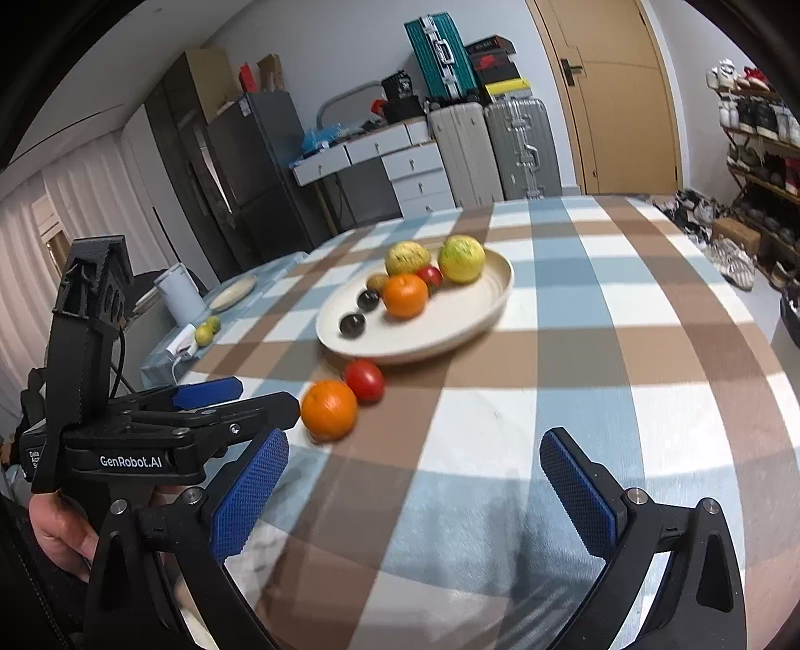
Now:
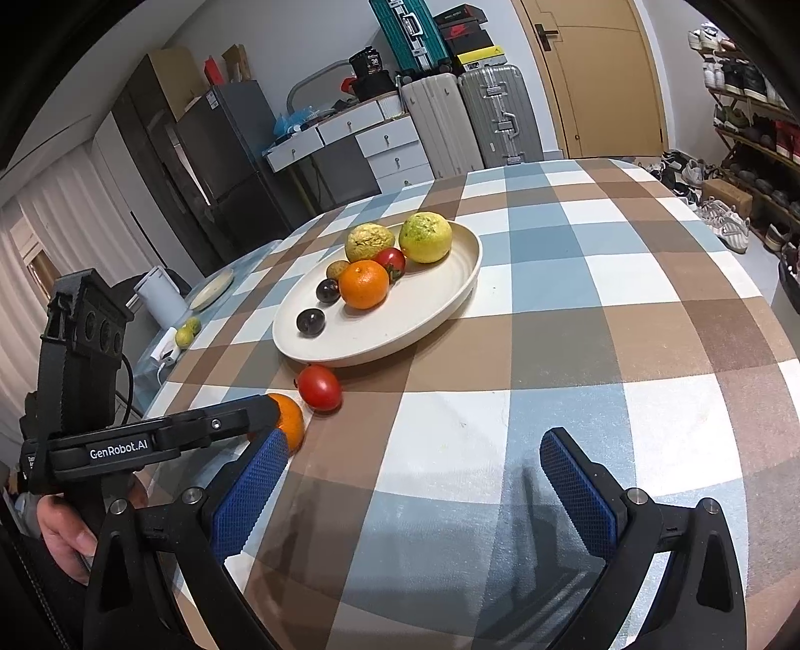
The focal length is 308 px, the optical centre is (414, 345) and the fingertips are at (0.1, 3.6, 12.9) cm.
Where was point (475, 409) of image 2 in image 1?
[508, 404]
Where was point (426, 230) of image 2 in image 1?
[464, 252]
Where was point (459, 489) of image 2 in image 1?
[496, 469]
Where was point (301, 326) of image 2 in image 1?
[344, 327]
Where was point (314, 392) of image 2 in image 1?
[362, 382]
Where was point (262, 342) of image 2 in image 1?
[298, 342]
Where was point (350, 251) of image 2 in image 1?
[391, 265]
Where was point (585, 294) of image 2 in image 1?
[599, 315]
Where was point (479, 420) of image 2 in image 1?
[512, 413]
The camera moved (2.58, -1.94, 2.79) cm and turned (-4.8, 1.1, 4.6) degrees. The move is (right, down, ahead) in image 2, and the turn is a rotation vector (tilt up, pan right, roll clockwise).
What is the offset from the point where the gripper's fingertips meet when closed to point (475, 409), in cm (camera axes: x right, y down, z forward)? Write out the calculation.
Match in image 1: (508, 404)
Lens distortion: small
With the camera's turn undone = (508, 404) rotated by (4.8, -1.1, -4.6) degrees = (504, 370)
Shift in y = 370 − 409 = -39 px
Pixels from centre = 370 − 345 = 25 px
Depth = (focal length × move down − pixels from centre × move ahead) / shift = (308 × (-1.94) − 25 × 2.79) / (-39) = (-597.52 − 69.75) / (-39) = -667.27 / (-39) = 17.1 cm
Right of the camera ≈ 3.5 cm
Down from the camera ≈ 3.7 cm
From the fingertips = (right, down, depth) − fingertips = (3.5, 3.7, 17.1) − (0.1, 3.6, 12.9) = (3.4, 0.1, 4.2) cm
Would closing now pinch that exact spot? no
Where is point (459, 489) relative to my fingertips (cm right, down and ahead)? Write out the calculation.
Match in image 1: (496, 469)
Lens distortion: small
With the camera's turn undone = (496, 469) rotated by (4.8, -1.1, -4.6) degrees = (496, 433)
Shift in y = 433 − 489 = -56 px
Pixels from centre = 433 − 345 = 88 px
Depth = (focal length × move down − pixels from centre × move ahead) / shift = (308 × (-1.94) − 88 × 2.79) / (-56) = (-597.52 − 245.52) / (-56) = -843.04 / (-56) = 15.1 cm
Right of the camera ≈ 2.4 cm
Down from the camera ≈ 7.7 cm
From the fingertips = (right, down, depth) − fingertips = (2.4, 7.7, 15.1) − (0.1, 3.6, 12.9) = (2.3, 4.1, 2.2) cm
Would closing now pinch that exact spot? no
